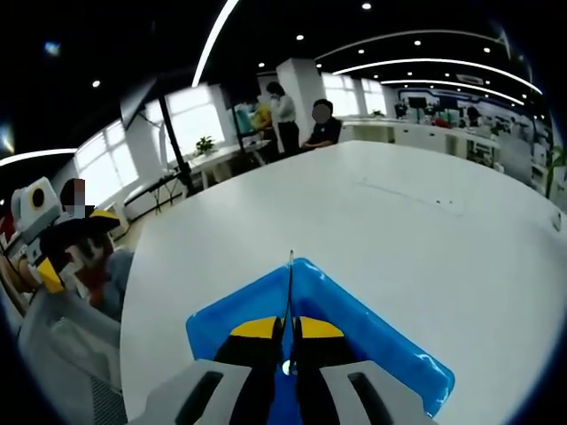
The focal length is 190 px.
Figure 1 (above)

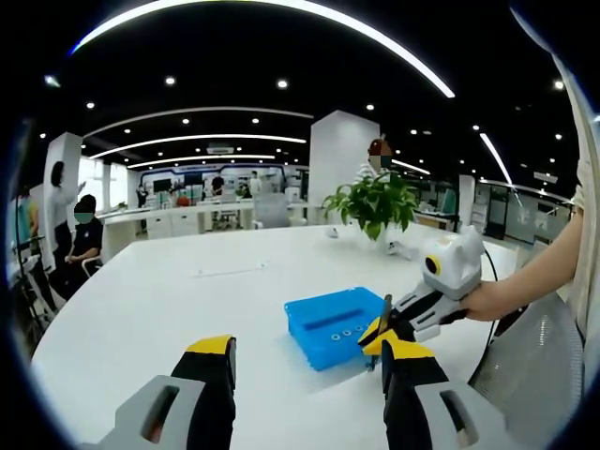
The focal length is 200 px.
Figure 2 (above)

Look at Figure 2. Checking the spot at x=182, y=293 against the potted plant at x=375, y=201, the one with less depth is the spot at x=182, y=293.
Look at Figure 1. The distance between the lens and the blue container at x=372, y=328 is 10cm.
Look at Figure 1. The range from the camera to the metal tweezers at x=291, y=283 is 17cm.
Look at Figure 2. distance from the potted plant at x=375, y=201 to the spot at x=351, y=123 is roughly 297cm
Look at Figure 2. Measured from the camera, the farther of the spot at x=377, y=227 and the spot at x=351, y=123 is the spot at x=351, y=123.
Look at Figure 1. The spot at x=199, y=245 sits 33cm from the camera.
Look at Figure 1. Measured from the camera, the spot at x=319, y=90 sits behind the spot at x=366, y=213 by 287cm.
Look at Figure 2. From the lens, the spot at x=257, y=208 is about 217cm away.
